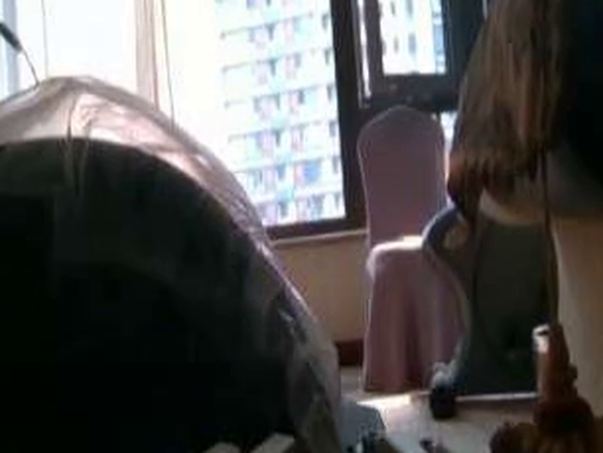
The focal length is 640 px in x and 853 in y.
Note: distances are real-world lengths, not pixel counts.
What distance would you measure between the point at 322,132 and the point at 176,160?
306.5 centimetres

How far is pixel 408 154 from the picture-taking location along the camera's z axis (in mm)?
2952

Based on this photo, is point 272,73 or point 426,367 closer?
point 426,367

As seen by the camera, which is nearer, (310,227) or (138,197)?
(138,197)

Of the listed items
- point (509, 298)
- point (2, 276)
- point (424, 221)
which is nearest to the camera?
point (2, 276)

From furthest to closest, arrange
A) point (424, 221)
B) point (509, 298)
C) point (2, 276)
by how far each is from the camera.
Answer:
point (424, 221) → point (509, 298) → point (2, 276)

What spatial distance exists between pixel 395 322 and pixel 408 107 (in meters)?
0.898

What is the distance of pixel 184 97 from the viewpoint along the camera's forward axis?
3.157 m

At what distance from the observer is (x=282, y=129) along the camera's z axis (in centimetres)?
328.7

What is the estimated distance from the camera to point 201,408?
0.221 m

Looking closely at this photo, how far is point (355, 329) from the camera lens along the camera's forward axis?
3.015m

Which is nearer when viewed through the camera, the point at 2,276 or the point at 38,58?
the point at 2,276

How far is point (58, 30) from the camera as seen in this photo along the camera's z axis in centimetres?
330.8

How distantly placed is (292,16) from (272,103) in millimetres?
347

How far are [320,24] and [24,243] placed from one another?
3154 millimetres

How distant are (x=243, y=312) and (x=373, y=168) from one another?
9.080ft

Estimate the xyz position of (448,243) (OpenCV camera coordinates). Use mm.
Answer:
(486, 42, 2148)

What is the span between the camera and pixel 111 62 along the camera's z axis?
3.170 metres

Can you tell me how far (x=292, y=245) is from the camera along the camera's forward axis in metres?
3.067

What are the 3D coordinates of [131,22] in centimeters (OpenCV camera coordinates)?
(-85.6, -76.6, 317.8)

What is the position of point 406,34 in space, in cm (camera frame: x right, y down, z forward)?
(50.9, -70.0, 312.3)

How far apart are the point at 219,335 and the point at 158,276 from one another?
0.026 metres

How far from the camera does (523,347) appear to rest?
2067mm
